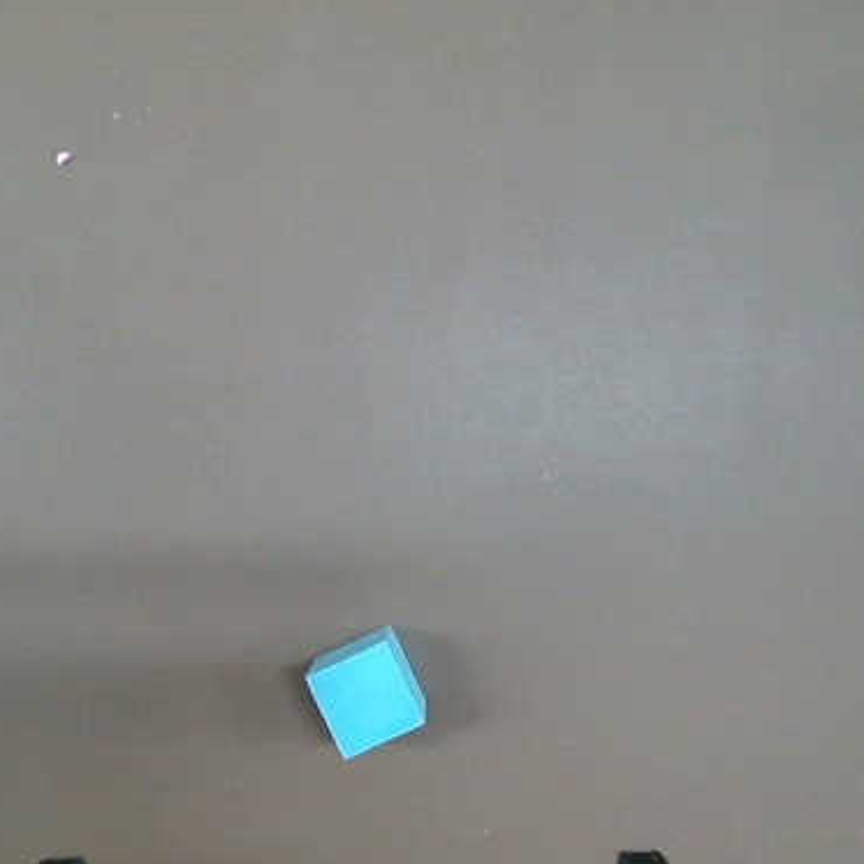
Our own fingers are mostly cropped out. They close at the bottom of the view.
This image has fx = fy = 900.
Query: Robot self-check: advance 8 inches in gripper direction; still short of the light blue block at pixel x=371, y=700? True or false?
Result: True.
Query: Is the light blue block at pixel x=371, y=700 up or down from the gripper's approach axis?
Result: Down.
